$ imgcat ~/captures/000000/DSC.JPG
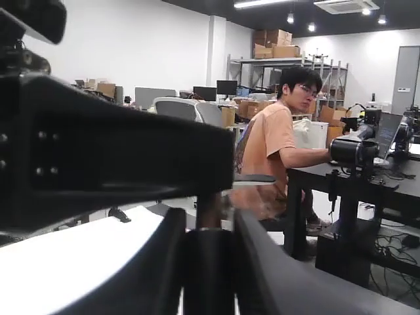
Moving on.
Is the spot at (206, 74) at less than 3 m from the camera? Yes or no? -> No
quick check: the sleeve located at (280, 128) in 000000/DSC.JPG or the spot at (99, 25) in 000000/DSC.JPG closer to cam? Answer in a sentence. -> Of the sleeve located at (280, 128) in 000000/DSC.JPG and the spot at (99, 25) in 000000/DSC.JPG, the one in front from the camera's view is the sleeve located at (280, 128) in 000000/DSC.JPG.
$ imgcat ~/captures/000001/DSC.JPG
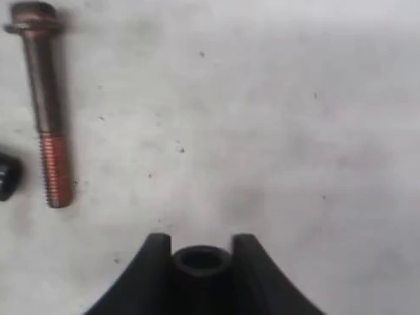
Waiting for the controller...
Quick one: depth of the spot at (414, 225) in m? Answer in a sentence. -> The depth at the spot at (414, 225) is 0.17 m.
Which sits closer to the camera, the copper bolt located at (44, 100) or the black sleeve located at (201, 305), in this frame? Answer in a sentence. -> Measured from the camera, the closer of the copper bolt located at (44, 100) and the black sleeve located at (201, 305) is the black sleeve.
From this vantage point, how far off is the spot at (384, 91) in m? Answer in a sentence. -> In camera coordinates, the spot at (384, 91) has a depth of 0.16 m.
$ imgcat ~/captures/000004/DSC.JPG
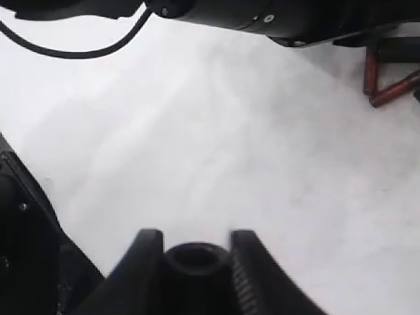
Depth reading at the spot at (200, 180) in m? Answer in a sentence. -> In this image, the depth of the spot at (200, 180) is roughly 0.38 m.
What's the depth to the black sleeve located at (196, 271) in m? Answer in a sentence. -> The black sleeve located at (196, 271) appears at a camera distance of 0.10 m.
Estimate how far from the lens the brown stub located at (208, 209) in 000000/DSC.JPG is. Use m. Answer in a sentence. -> The estimated depth of the brown stub located at (208, 209) in 000000/DSC.JPG from the camera is 0.11 m.
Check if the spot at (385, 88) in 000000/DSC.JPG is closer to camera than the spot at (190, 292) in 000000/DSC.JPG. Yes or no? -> No
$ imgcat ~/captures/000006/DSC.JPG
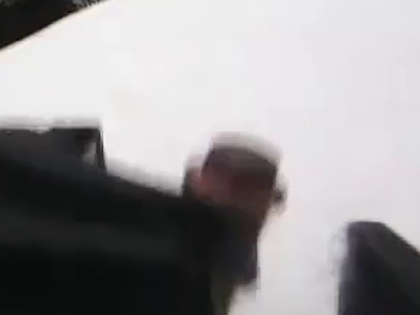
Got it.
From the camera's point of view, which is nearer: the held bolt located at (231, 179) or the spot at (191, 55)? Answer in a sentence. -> Between the held bolt located at (231, 179) and the spot at (191, 55), the one that comes first in depth is the held bolt located at (231, 179).
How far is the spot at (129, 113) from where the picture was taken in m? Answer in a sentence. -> The spot at (129, 113) has a depth from the camera of 0.52 m.
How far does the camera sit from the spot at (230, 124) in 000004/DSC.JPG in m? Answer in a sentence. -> The z-distance from the camera to the spot at (230, 124) in 000004/DSC.JPG is 0.38 m.
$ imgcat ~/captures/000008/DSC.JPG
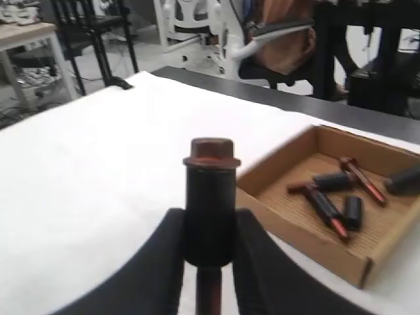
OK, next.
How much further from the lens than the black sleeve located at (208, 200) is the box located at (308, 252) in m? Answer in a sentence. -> The depth of the box located at (308, 252) minus the depth of the black sleeve located at (208, 200) comes out to 0.18 m.
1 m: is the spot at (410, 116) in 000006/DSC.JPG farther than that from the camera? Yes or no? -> No
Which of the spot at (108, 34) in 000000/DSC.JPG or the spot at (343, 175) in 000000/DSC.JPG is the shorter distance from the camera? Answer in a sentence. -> Comparing the spot at (108, 34) in 000000/DSC.JPG and the spot at (343, 175) in 000000/DSC.JPG, the smaller distance from the camera belongs to the spot at (343, 175) in 000000/DSC.JPG.
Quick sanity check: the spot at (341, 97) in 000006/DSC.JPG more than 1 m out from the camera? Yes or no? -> No
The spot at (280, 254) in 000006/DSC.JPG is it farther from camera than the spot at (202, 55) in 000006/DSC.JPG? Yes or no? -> No
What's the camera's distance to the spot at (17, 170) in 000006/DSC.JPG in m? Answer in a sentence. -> The range from the camera to the spot at (17, 170) in 000006/DSC.JPG is 0.15 m.
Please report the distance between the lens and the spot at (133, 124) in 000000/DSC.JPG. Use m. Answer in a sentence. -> The spot at (133, 124) in 000000/DSC.JPG is at a depth of 0.12 m.
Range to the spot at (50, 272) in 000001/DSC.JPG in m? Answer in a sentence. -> Looking through the camera, the spot at (50, 272) in 000001/DSC.JPG is about 0.17 m away.
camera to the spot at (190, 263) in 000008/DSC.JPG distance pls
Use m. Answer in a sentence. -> The z-distance from the camera to the spot at (190, 263) in 000008/DSC.JPG is 0.11 m.
